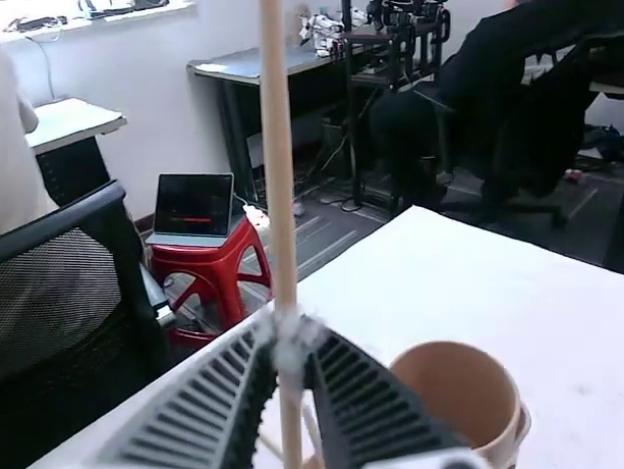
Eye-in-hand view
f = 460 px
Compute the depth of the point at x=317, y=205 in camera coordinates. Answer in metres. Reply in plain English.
From the lens, the point at x=317, y=205 is about 2.475 m away.
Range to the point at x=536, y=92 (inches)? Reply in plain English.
The distance between the lens and the point at x=536, y=92 is 59.0 in.
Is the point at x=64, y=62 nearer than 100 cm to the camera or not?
nope
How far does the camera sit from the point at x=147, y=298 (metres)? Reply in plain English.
In camera coordinates, the point at x=147, y=298 has a depth of 0.754 m.
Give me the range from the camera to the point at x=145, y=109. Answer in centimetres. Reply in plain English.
The estimated depth of the point at x=145, y=109 from the camera is 217.8 cm.
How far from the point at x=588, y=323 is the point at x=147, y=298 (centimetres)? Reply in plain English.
Between the point at x=147, y=298 and the point at x=588, y=323, the distance is 63.0 cm.
